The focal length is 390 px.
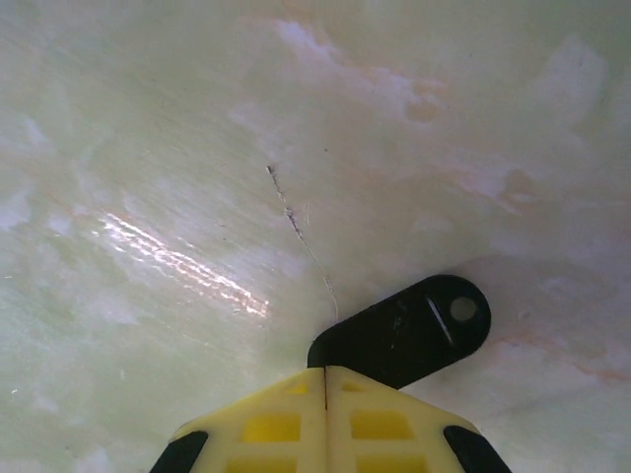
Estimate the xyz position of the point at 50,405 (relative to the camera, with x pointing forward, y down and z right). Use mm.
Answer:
(121, 54, -85)

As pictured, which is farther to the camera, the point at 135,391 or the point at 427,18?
the point at 135,391

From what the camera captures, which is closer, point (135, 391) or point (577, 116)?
point (577, 116)

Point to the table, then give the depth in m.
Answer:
(197, 148), 0.096 m

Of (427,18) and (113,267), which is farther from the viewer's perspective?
(113,267)

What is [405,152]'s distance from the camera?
0.296ft

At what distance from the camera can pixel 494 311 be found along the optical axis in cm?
9.7

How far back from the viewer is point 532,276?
0.094 metres

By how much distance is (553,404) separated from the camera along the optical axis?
0.332 feet

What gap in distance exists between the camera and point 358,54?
0.283 ft

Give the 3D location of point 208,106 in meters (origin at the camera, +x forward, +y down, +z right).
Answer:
(0.093, -0.032, -0.027)

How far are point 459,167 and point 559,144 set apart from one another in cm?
2.2

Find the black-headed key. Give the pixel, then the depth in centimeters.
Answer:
(404, 330), 9.8 centimeters

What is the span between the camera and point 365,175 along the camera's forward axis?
9.3 centimetres

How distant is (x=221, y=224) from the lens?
0.327ft

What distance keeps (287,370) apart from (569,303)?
2.96 inches

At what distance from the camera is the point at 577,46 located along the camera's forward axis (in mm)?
81

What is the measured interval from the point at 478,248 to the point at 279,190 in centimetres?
5.1

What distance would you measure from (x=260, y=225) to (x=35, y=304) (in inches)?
2.91
